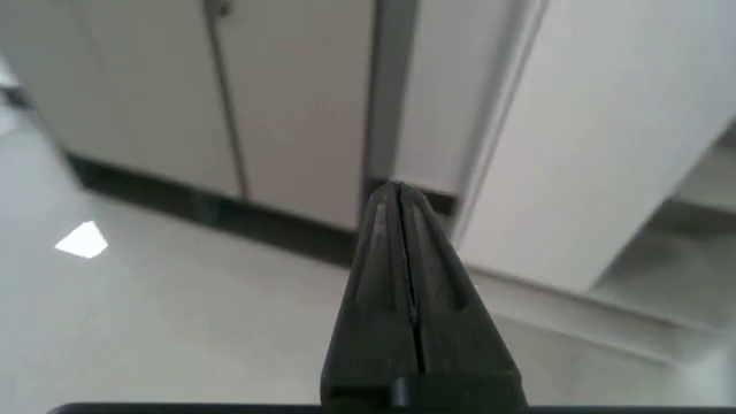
The depth of point x=230, y=229 is 65 centimeters.
As the crow flies, point x=152, y=38 to point x=68, y=202 is 46 centimeters.
Of point x=68, y=202 and point x=254, y=135, the camera is closer to point x=254, y=135.
